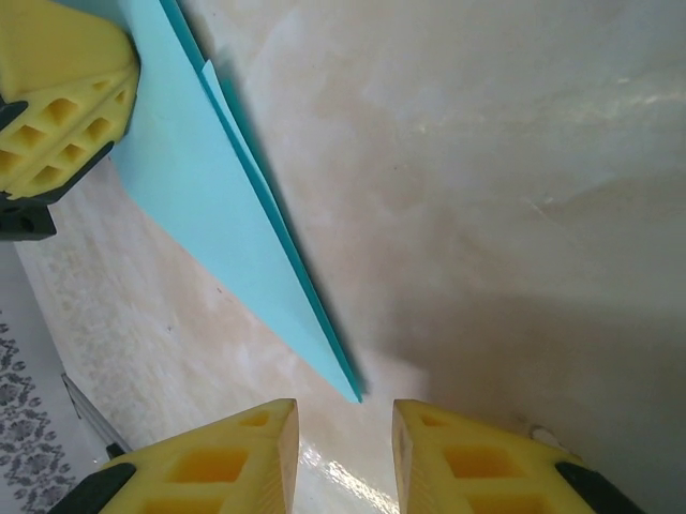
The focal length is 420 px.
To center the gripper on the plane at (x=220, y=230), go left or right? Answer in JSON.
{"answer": "left"}
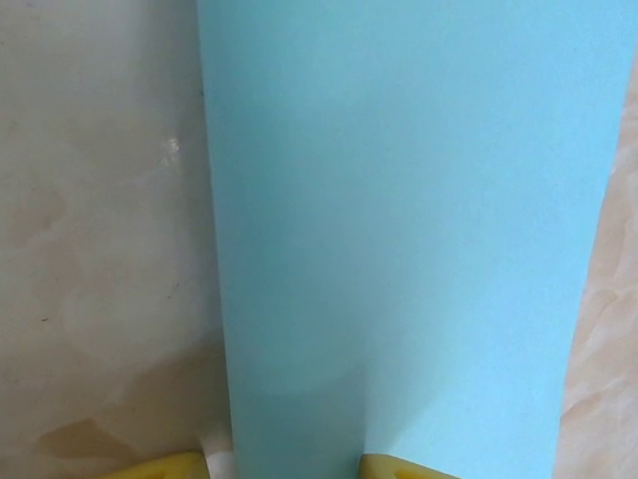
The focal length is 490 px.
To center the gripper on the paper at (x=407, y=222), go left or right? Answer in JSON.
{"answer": "right"}
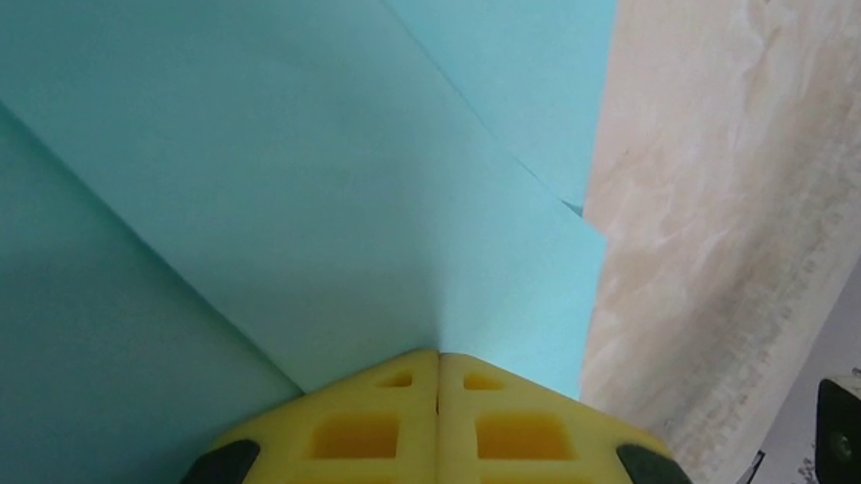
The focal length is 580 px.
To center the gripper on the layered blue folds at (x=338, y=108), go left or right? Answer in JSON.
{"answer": "left"}
